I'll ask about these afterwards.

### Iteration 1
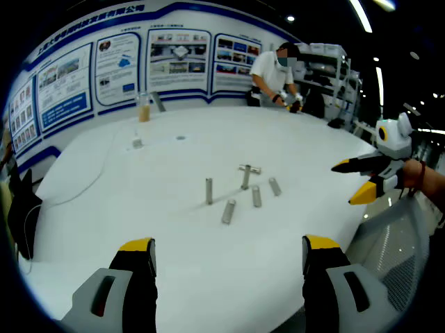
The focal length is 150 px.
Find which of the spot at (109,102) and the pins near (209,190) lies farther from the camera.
The spot at (109,102)
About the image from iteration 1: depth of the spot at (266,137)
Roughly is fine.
62 centimeters
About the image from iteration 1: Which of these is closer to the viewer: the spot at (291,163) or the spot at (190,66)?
The spot at (291,163)

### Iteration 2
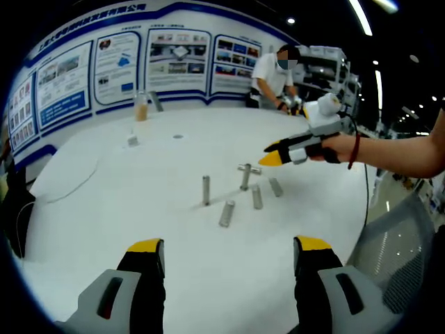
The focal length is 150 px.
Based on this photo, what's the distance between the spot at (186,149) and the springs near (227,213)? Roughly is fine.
27 centimeters
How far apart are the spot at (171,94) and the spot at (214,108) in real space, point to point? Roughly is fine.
117 centimeters
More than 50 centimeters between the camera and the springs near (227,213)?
No

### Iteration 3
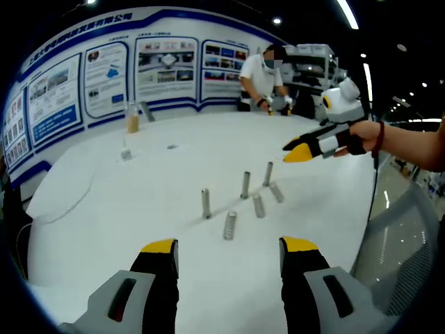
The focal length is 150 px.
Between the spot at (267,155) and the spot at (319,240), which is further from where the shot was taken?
The spot at (267,155)
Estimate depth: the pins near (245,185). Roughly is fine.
28 centimeters

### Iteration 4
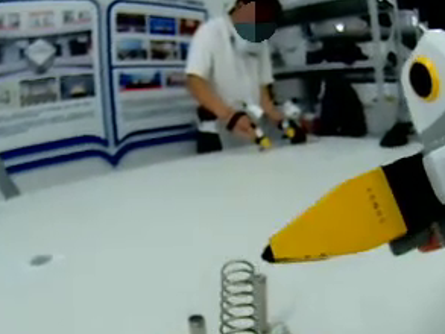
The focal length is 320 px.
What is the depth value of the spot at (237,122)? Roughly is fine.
132 centimeters
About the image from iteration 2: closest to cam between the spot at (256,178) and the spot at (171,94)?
The spot at (256,178)
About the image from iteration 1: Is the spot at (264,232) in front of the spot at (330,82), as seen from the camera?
Yes
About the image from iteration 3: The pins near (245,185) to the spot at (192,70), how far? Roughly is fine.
226 centimeters
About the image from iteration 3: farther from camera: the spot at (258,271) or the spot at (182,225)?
The spot at (182,225)
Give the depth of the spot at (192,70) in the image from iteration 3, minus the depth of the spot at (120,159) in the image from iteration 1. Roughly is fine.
144 centimeters
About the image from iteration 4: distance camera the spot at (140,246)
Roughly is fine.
47 centimeters
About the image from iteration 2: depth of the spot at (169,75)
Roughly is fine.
167 centimeters
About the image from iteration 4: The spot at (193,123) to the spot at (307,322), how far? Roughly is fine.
261 centimeters
